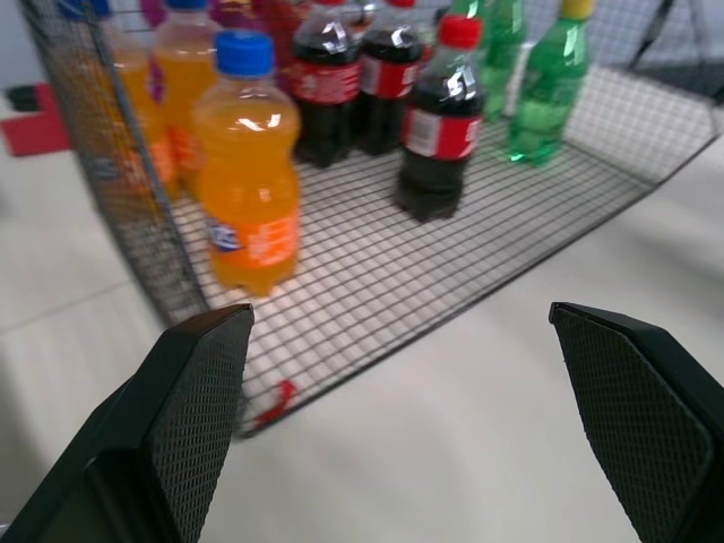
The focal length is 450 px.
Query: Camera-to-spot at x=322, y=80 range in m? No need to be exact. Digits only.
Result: 0.37
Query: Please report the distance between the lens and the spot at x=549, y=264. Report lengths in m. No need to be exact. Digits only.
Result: 0.36
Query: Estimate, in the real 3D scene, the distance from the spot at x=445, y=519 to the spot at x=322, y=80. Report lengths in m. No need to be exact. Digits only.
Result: 0.33
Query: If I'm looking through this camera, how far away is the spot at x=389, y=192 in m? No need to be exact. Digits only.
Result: 0.42
